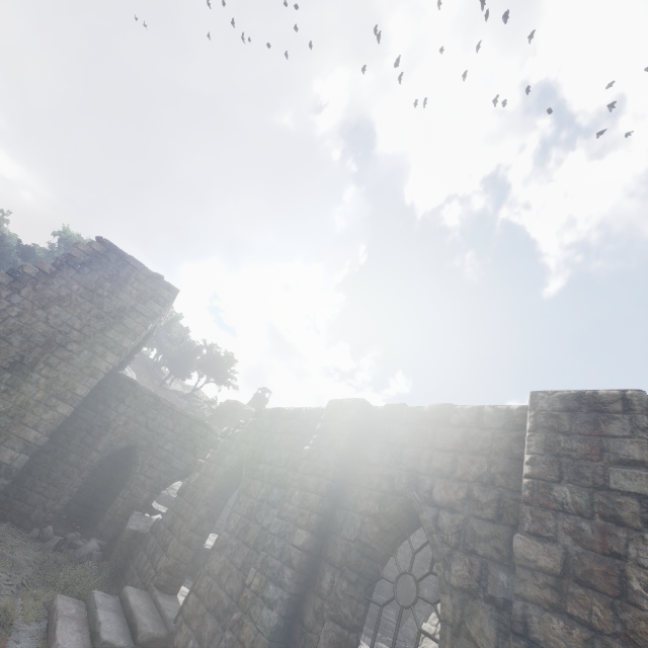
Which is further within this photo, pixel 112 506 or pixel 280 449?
pixel 112 506

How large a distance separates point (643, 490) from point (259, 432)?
9.67m

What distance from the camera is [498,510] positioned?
4617mm

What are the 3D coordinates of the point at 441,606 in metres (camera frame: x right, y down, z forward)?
(1.59, 3.82, 4.38)

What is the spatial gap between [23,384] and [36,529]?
531cm

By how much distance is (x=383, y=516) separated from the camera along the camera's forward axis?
5.80 metres

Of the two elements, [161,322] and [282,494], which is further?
[161,322]

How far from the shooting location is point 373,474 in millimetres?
6598

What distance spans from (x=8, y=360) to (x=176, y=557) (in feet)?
32.0

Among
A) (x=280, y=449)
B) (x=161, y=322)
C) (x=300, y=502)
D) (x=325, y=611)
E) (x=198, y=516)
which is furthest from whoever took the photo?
(x=161, y=322)

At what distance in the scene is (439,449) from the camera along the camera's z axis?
5.90m

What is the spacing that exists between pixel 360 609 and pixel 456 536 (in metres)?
2.18

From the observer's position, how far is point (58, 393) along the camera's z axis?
42.0ft

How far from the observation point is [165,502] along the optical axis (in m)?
21.2

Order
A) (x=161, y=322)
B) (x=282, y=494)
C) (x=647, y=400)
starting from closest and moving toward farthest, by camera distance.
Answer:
(x=647, y=400), (x=282, y=494), (x=161, y=322)

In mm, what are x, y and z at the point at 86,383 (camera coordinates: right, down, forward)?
(-9784, 2441, 13352)

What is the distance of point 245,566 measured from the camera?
293 inches

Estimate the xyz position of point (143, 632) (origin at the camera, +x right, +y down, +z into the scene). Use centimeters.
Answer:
(-409, 698, 733)

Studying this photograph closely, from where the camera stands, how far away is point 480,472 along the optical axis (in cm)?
513

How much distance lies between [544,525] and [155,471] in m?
15.6

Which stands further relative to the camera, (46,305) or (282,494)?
(46,305)

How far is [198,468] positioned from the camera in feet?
41.1

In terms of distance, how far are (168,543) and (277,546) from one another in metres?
6.15
